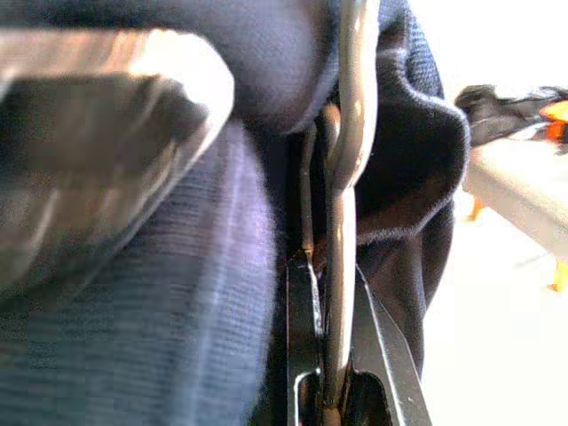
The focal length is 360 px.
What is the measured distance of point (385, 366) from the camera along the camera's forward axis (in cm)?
6.2

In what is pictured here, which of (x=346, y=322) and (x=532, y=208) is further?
(x=532, y=208)

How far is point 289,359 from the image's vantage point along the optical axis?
0.201 feet

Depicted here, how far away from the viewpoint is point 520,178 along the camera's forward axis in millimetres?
899

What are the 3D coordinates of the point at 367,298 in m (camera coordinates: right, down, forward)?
(0.018, 0.019, 0.076)

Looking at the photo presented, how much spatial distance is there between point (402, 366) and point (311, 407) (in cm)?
1.8

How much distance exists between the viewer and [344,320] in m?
0.067

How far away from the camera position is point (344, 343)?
6.5 cm

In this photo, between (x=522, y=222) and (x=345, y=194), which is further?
(x=522, y=222)

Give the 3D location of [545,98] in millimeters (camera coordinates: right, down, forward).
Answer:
(703, -297, 952)

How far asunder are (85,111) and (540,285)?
1.244 m

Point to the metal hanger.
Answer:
[342,222]

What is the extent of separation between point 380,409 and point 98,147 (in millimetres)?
65

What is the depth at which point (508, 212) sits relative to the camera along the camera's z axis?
0.979m

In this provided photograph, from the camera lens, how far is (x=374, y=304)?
0.245 feet

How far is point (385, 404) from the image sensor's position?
5.7 cm

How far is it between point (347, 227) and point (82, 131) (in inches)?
1.98

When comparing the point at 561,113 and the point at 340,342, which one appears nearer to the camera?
the point at 340,342
